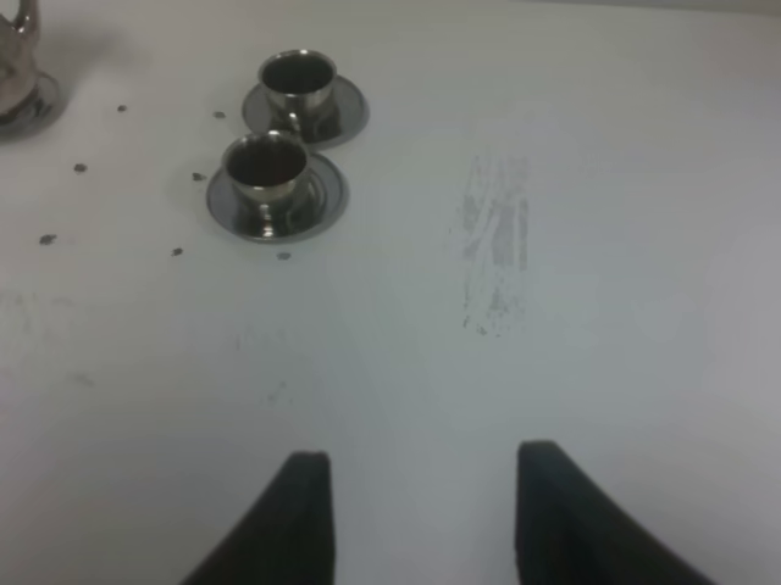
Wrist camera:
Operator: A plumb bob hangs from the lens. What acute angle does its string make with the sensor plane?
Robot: approximately 51 degrees
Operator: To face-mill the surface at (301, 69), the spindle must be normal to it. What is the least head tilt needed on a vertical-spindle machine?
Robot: approximately 44 degrees
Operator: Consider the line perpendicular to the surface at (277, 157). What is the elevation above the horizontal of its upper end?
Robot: approximately 59 degrees
